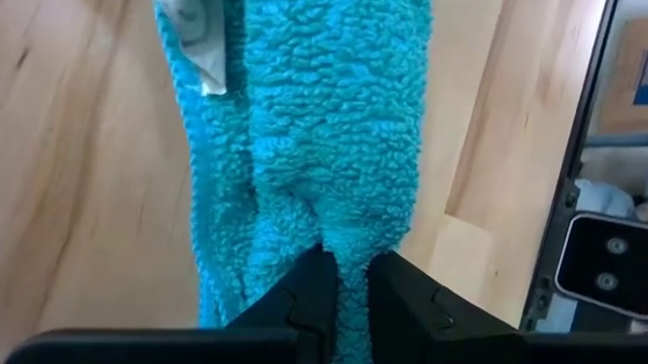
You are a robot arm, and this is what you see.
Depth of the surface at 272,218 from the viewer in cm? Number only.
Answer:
10.6
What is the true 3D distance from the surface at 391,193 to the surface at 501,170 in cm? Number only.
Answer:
10.8
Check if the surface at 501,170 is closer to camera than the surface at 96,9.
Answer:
No.
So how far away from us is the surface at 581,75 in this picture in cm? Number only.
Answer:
22.6
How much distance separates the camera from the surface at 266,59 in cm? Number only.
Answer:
9.8
